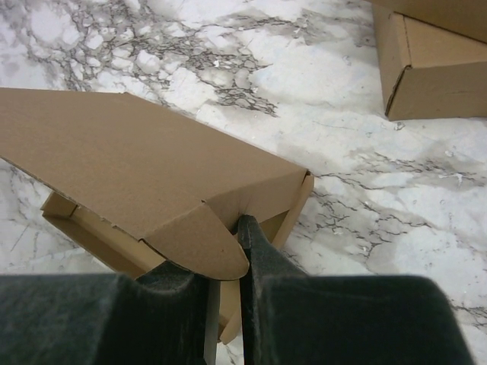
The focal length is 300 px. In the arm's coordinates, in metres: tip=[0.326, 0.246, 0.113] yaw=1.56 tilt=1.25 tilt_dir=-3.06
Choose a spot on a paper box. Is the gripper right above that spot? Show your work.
Paper box: at (153, 185)
Where the gripper would land: (231, 220)
Offset right in the image: about -0.016 m
Offset up in the image: about 0.004 m
Image right, in the arm's axes = (cos(yaw), sin(yaw)) = (cos(1.56), sin(1.56)) = (0.011, 1.000)
Image up, in the arm's axes = (-sin(yaw), cos(yaw)) = (-1.000, 0.011)
Move = offset right * image right + offset up * image up = -0.016 * (0.011, 1.000) + 0.004 * (-1.000, 0.011) = (-0.004, -0.016) m
Target = tip + move = (0.326, 0.246) + (-0.004, -0.016) = (0.322, 0.230) m
Length of the move = sqrt((-0.004)^2 + (-0.016)^2) = 0.016 m
Lined up (within 0.02 m)? 0.016 < 0.02, so yes
